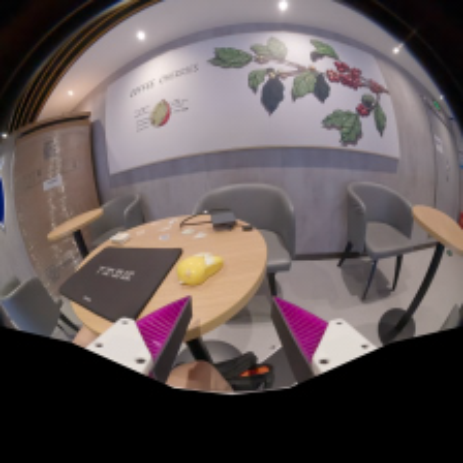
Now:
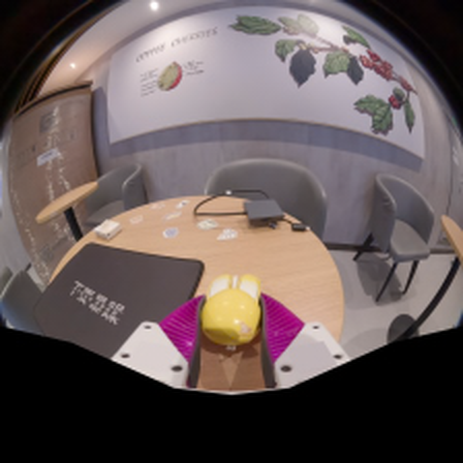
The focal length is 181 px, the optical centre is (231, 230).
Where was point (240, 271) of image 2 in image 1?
[202, 251]
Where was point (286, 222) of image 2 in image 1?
[239, 225]
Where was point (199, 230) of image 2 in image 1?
[182, 234]
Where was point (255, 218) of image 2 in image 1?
[216, 223]
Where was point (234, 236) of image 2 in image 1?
[204, 236]
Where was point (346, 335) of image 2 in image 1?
hidden
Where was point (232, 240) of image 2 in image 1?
[202, 238]
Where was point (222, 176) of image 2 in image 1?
[207, 201]
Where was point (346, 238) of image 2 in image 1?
[328, 248]
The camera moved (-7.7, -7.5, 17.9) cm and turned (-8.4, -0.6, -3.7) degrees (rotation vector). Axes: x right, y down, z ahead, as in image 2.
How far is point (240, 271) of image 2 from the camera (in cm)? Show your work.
In image 1: (202, 251)
Lens distortion: small
Corrected for the turn = (202, 251) rotated by (8.4, 0.6, 3.7) degrees = (204, 223)
Parallax in y = 223 - 271 = -48 px
Pixels from centre = 223 - 230 = -7 px
Depth = (focal length * move down - pixels from centre * move ahead) / parallax = (181 * (-7.5) - (-7) * 17.9) / (-48) = (-1357.5 - (-125.3)) / (-48) = -1232.2 / (-48) = 25.7 cm
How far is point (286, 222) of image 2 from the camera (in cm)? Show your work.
In image 1: (239, 225)
Lens distortion: small
Corrected for the turn = (239, 225) rotated by (8.4, 0.6, 3.7) degrees = (242, 199)
Parallax in x = 242 - 286 = -44 px
Pixels from centre = 242 - 231 = 11 px
Depth = (focal length * move right - pixels from centre * move ahead) / parallax = (181 * (-7.7) - 11 * 17.9) / (-44) = (-1393.7 - 196.9) / (-44) = -1590.6 / (-44) = 36.1 cm
